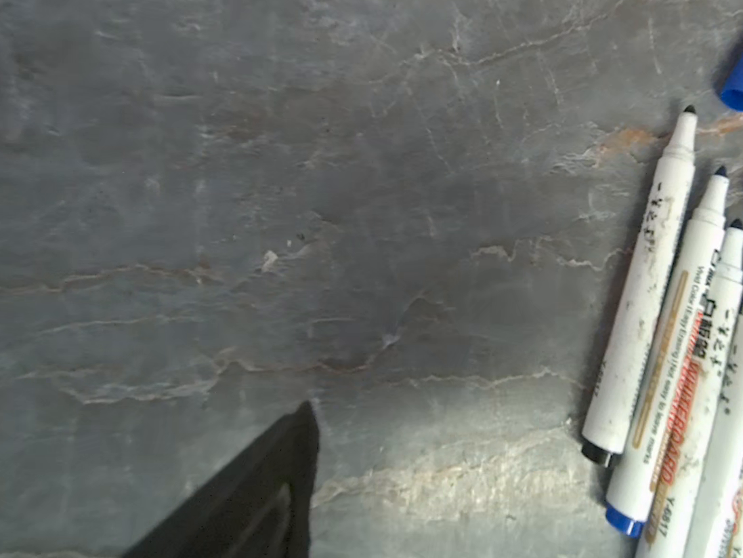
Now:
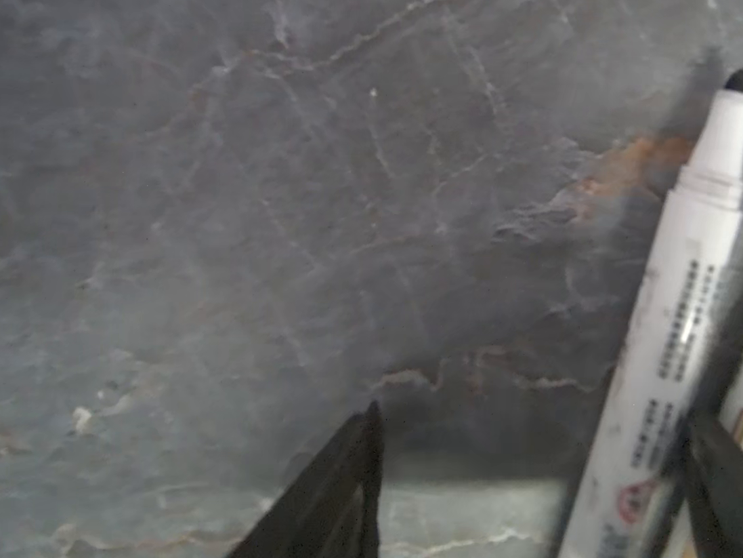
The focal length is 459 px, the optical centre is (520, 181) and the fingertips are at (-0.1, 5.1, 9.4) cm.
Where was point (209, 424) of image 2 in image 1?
[361, 271]
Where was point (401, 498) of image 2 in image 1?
[479, 339]
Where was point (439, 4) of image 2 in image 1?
[536, 46]
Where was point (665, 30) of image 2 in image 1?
[638, 79]
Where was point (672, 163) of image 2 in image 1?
[642, 143]
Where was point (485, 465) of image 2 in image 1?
[535, 317]
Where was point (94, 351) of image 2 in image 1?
[294, 211]
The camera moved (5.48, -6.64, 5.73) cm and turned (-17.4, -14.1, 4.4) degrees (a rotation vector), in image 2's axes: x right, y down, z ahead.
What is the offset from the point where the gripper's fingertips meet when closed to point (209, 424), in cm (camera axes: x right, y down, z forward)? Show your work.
Match in image 1: (361, 271)
Lens distortion: small
With the camera's turn undone = (361, 271) rotated by (17.4, 14.1, -4.4) degrees = (483, 136)
Shift in y = 136 - 424 = -288 px
Pixels from centre = 136 - 181 = -45 px
Depth = (focal length × move down - pixels from centre × move ahead) / shift = (459 × (-6.64) - (-45) × 5.73) / (-288) = (-3047.76 - (-257.85)) / (-288) = -2789.91 / (-288) = 9.7 cm
Right of the camera ≈ -6.6 cm
Down from the camera ≈ 4.8 cm
Offset = (right, down, depth) - fingertips = (-6.6, 4.8, 9.7) - (-0.1, 5.1, 9.4) = (-6.5, -0.3, 0.3) cm
Would closing now pinch that exact spot? no
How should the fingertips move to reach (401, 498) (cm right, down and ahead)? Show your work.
Match in image 1: (479, 339)
Lens distortion: small
With the camera's turn undone = (479, 339) rotated by (17.4, 14.1, -4.4) degrees = (599, 192)
Shift in y = 192 - 498 = -306 px
Pixels from centre = 192 - 181 = 11 px
Depth = (focal length × move down - pixels from centre × move ahead) / shift = (459 × (-6.64) - 11 × 5.73) / (-306) = (-3047.76 - 63.03) / (-306) = -3110.79 / (-306) = 10.2 cm
Right of the camera ≈ -2.7 cm
Down from the camera ≈ 6.6 cm
Offset = (right, down, depth) - fingertips = (-2.7, 6.6, 10.2) - (-0.1, 5.1, 9.4) = (-2.6, 1.5, 0.8) cm
Would closing now pinch that exact spot? maybe
